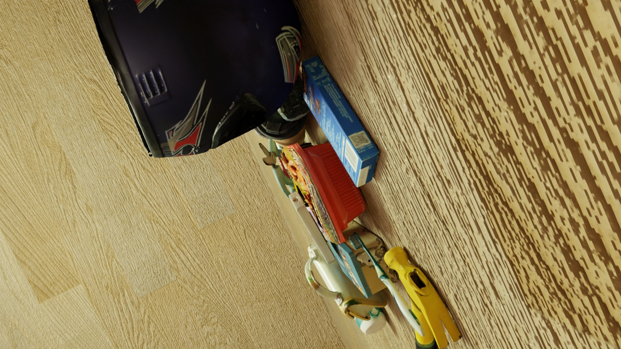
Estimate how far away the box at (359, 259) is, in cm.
77.1
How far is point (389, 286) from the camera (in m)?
0.60
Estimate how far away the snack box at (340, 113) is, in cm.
57.0
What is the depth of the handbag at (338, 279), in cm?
85.7
